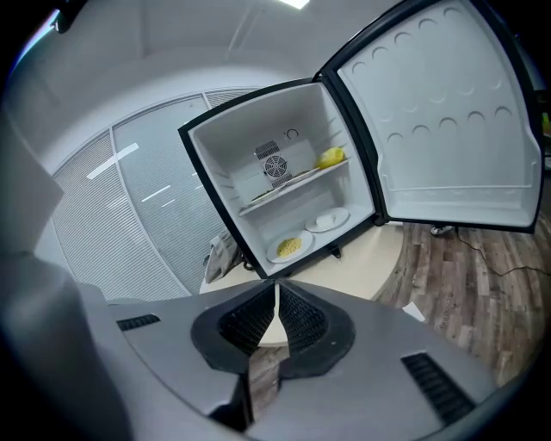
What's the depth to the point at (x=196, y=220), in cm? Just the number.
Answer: 107
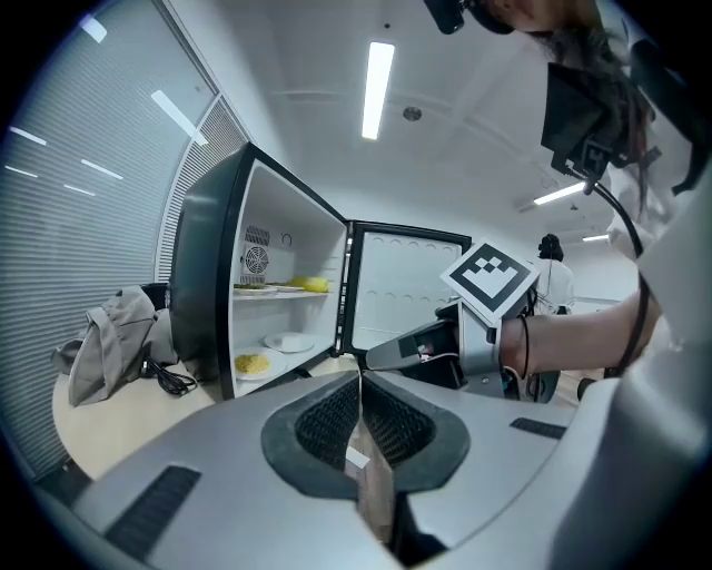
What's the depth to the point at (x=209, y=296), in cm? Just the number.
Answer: 20
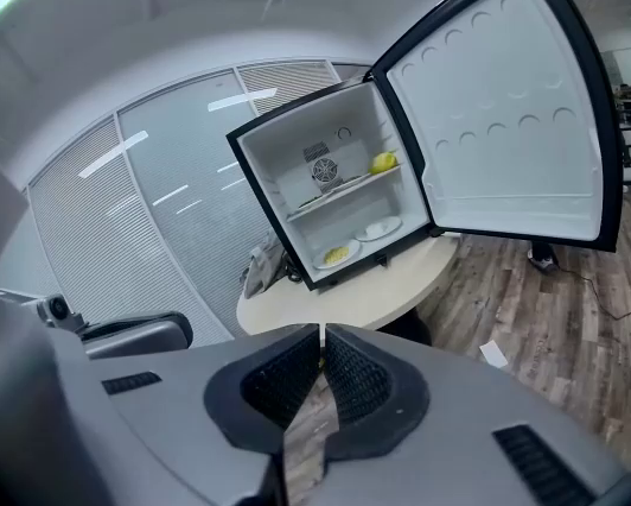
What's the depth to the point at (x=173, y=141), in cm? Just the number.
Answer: 103
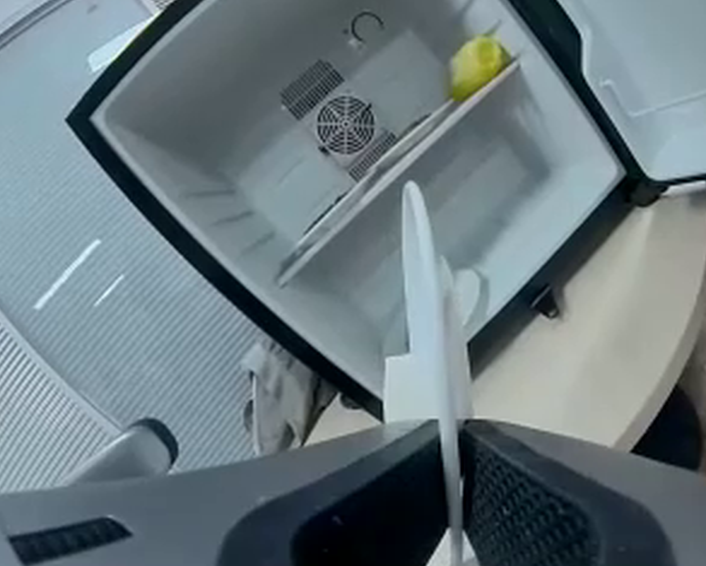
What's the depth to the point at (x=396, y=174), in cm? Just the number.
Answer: 36
